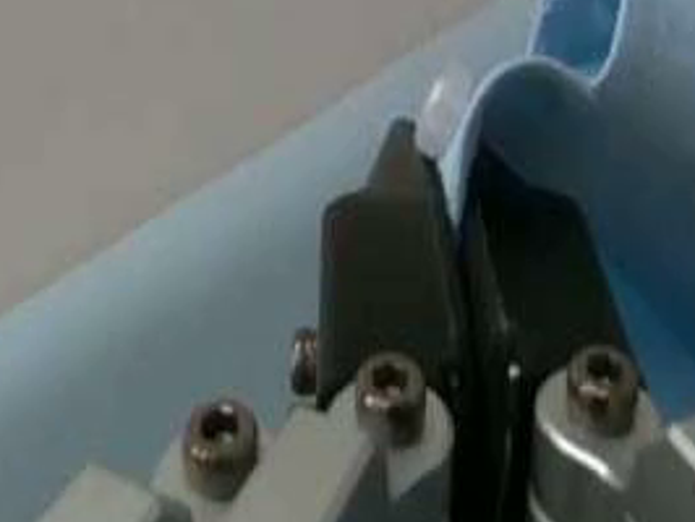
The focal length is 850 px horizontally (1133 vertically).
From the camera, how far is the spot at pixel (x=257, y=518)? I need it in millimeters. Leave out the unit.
79
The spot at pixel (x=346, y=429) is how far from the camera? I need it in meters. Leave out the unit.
0.089
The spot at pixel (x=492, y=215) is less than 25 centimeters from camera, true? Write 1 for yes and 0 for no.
1
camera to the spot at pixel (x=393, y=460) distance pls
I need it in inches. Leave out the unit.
3.8
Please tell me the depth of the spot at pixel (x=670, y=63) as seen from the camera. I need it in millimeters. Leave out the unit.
128
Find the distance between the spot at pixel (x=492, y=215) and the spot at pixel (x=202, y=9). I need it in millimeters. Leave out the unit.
508
